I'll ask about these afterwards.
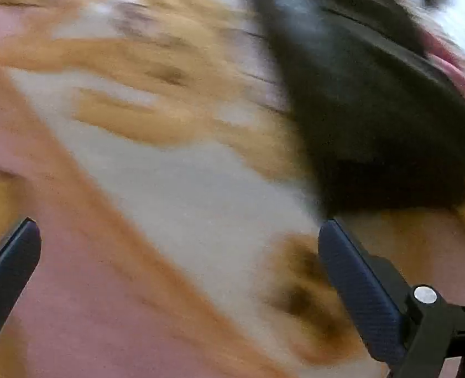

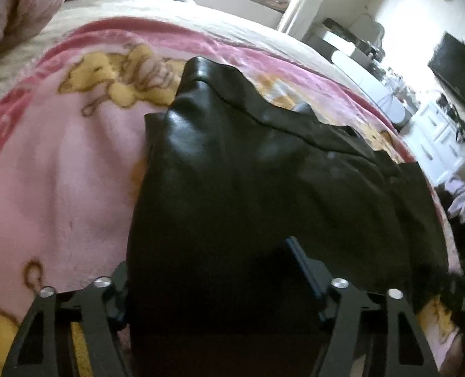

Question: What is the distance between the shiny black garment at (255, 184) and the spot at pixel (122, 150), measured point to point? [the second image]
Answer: Looks like 113 millimeters.

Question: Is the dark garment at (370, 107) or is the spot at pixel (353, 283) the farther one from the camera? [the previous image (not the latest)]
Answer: Looks like the dark garment at (370, 107).

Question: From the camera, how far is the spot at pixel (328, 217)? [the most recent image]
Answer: Roughly 137 millimeters.

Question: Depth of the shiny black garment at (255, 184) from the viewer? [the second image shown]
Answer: The camera is 125 millimeters from the shiny black garment at (255, 184).

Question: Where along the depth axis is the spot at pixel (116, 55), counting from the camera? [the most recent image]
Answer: Approximately 252 millimeters.

